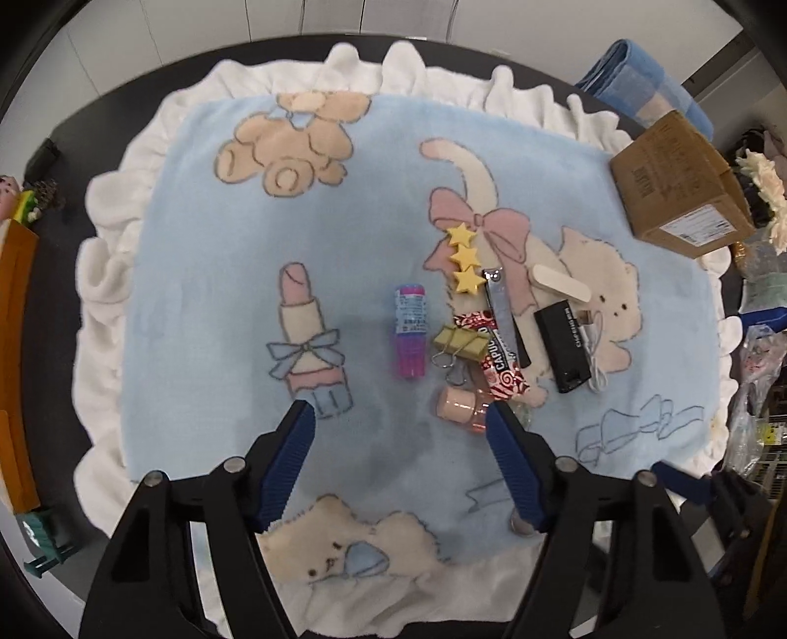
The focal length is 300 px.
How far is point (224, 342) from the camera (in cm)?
15.2
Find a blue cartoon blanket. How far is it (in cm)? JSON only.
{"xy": [207, 275], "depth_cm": 15.5}
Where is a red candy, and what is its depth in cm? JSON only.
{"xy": [502, 366], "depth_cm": 16.9}
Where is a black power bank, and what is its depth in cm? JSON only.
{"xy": [563, 347], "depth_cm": 18.7}
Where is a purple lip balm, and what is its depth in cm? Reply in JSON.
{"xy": [411, 334], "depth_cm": 16.8}
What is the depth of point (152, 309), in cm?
14.3
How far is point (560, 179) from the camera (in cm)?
22.3
